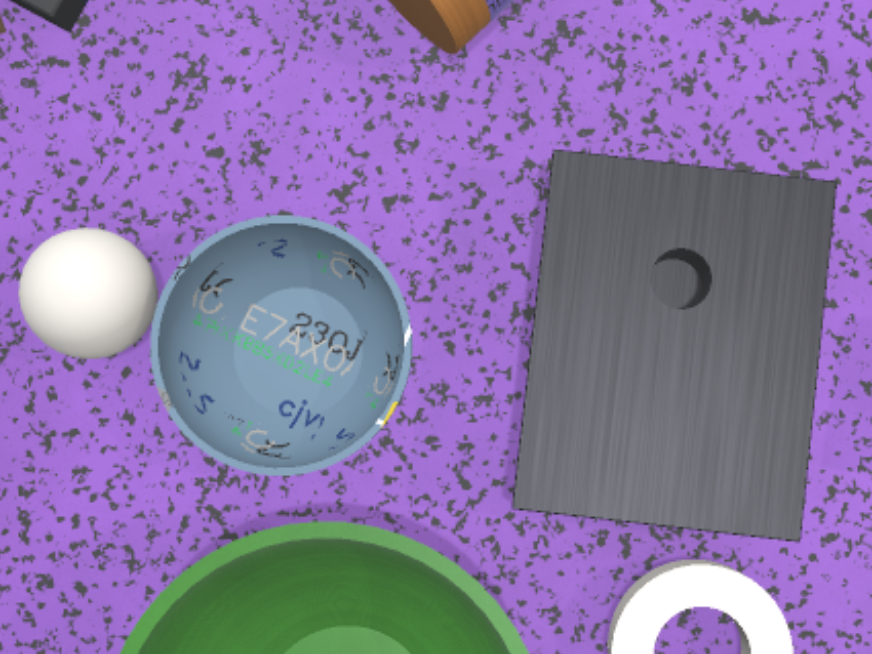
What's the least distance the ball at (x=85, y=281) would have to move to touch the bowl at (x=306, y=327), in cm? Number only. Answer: 0.5
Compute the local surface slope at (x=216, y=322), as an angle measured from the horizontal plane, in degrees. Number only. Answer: 44
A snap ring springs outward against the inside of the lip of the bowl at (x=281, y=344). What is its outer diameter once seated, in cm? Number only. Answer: 7.8
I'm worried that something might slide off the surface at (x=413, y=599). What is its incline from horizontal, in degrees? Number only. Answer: 47
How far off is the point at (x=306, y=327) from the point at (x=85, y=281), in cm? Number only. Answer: 7.4
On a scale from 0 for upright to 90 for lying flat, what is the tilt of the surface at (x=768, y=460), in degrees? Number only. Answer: 90
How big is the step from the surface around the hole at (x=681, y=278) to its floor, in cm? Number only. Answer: 2.3
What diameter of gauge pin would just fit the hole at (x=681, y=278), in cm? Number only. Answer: 1.9
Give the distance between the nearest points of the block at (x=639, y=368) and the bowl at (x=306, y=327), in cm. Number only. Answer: 3.7
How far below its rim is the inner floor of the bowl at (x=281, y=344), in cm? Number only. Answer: 2.9
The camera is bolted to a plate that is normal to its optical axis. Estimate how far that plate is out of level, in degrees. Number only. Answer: 7
